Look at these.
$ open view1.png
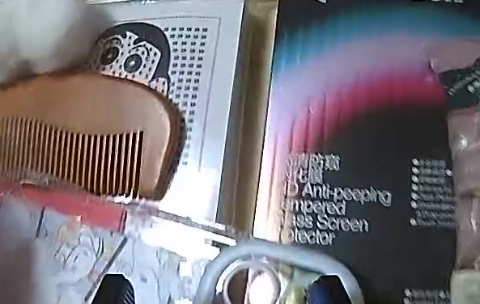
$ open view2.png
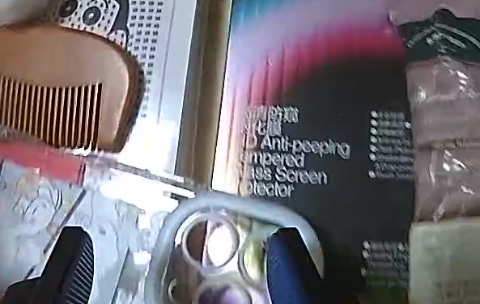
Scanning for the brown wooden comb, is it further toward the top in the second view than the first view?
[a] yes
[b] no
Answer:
[a] yes
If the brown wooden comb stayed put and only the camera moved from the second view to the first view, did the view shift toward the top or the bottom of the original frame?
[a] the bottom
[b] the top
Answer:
[b] the top
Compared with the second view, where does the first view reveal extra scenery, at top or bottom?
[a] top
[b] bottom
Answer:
[a] top
